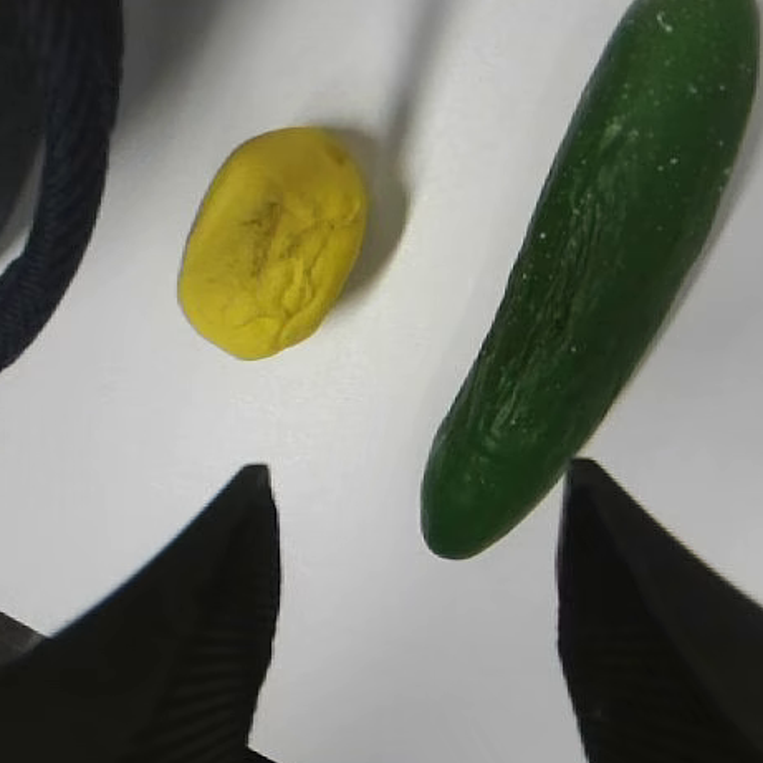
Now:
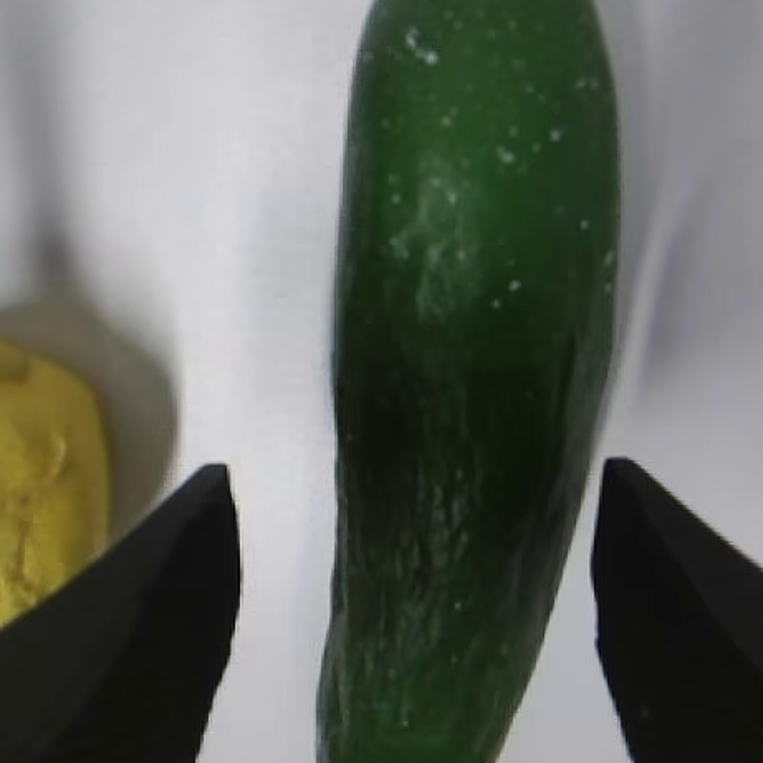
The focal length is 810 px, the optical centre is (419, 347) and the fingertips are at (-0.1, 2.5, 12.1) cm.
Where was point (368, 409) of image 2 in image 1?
[564, 213]
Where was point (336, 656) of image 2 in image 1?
[476, 382]
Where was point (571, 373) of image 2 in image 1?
[683, 232]
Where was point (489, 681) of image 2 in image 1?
[571, 414]
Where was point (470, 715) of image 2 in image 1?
[553, 433]
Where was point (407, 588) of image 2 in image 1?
[548, 329]
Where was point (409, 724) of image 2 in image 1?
[516, 423]
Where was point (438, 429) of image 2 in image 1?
[601, 234]
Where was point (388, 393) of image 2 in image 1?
[580, 206]
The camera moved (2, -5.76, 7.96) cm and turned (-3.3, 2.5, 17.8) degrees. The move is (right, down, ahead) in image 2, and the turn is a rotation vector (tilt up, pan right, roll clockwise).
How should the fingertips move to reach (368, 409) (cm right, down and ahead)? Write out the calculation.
In image 1: (564, 213)
Lens distortion: small
Without the rotation = (564, 213) rotated by (3.3, -2.5, -17.8) degrees = (475, 133)
Disparity in y = 133 - 409 = -276 px
Pixels from centre = 133 - 347 = -214 px
Depth = (focal length · move down - pixels from centre · move ahead) / disparity = (810 · (-5.76) - (-214) · 7.96) / (-276) = (-4665.6 - (-1703.44)) / (-276) = -2962.16 / (-276) = 10.7 cm
Right of the camera = (x - centre x) · depth / focal length = (368 - 419) · 10.7 / 810 = -0.7 cm
Down from the camera = (y - centre y) · depth / focal length = (409 - 347) · 10.7 / 810 = 0.8 cm
From the fingertips = (right, down, depth) - fingertips = (-0.7, 0.8, 10.7) - (-0.1, 2.5, 12.1) = (-0.6, -1.7, -1.4) cm
Would closing now pinch that exact spot? no
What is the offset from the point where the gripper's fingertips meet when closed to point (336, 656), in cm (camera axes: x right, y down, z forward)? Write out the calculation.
In image 1: (476, 382)
Lens distortion: small
Without the rotation = (476, 382) rotated by (3.3, -2.5, -17.8) degrees = (442, 322)
Disparity in y = 322 - 656 = -334 px
Pixels from centre = 322 - 347 = -25 px
Depth = (focal length · move down - pixels from centre · move ahead) / disparity = (810 · (-5.76) - (-25) · 7.96) / (-334) = (-4665.6 - (-199)) / (-334) = -4466.6 / (-334) = 13.4 cm
Right of the camera = (x - centre x) · depth / focal length = (336 - 419) · 13.4 / 810 = -1.4 cm
Down from the camera = (y - centre y) · depth / focal length = (656 - 347) · 13.4 / 810 = 5.1 cm
From the fingertips = (right, down, depth) - fingertips = (-1.4, 5.1, 13.4) - (-0.1, 2.5, 12.1) = (-1.3, 2.6, 1.3) cm
Would closing now pinch that exact spot? no
